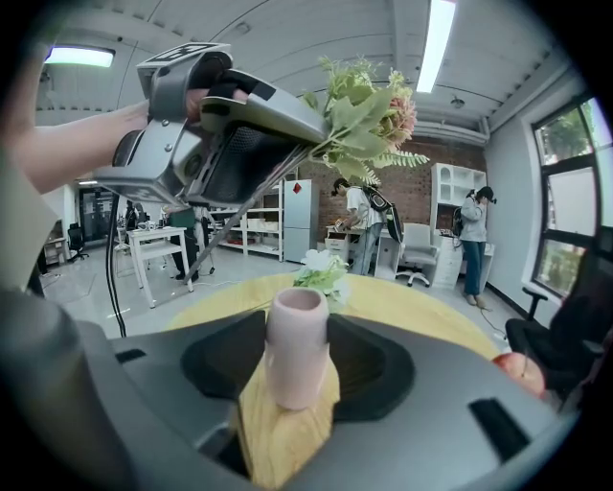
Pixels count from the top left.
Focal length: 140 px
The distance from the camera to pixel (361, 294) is 13.9 in.
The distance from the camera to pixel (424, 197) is 79.7 in.
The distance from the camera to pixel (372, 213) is 62.8 in.
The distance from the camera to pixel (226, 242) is 142.9 in.
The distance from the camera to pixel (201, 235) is 72.9 in.
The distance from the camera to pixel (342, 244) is 87.9 in.
